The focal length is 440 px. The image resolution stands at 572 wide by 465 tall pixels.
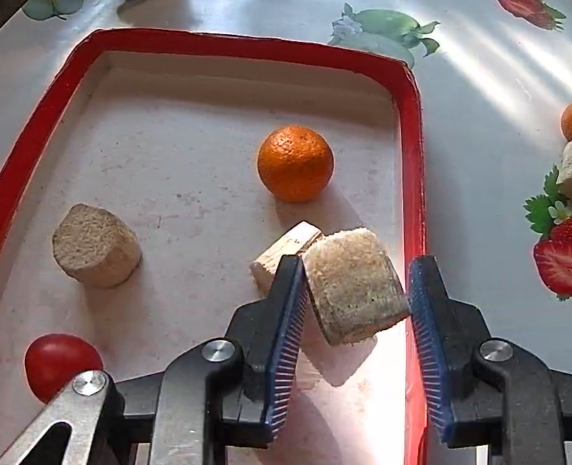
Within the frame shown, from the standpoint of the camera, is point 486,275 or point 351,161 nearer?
point 486,275

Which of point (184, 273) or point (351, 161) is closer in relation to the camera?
point (184, 273)

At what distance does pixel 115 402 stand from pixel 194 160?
0.169 m

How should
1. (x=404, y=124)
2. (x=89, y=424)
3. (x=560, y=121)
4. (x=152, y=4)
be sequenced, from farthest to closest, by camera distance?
(x=152, y=4)
(x=560, y=121)
(x=404, y=124)
(x=89, y=424)

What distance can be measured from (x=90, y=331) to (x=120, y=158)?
9.6 centimetres

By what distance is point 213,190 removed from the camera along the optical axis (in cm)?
22.1

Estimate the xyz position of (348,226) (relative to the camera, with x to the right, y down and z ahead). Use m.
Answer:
(0.031, -0.003, 0.213)

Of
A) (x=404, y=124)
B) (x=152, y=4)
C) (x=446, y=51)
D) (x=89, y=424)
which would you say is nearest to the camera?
(x=89, y=424)

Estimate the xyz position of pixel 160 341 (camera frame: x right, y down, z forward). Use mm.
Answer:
(-56, 49, 185)

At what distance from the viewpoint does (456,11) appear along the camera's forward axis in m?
0.304

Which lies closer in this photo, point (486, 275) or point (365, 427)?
point (365, 427)

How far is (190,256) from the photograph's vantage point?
0.204 meters

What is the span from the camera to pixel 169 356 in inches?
7.17

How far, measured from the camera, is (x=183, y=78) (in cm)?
25.6

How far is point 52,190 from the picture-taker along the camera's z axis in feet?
0.719

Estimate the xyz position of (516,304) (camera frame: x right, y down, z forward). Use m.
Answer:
(0.112, 0.040, 0.194)

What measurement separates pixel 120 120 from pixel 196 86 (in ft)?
0.169

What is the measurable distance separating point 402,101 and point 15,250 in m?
0.231

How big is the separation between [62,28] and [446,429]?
351 mm

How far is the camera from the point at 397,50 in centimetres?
27.8

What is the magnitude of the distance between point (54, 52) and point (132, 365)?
0.233 meters

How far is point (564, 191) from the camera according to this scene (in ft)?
0.718

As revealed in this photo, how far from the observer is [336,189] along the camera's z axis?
0.728 ft
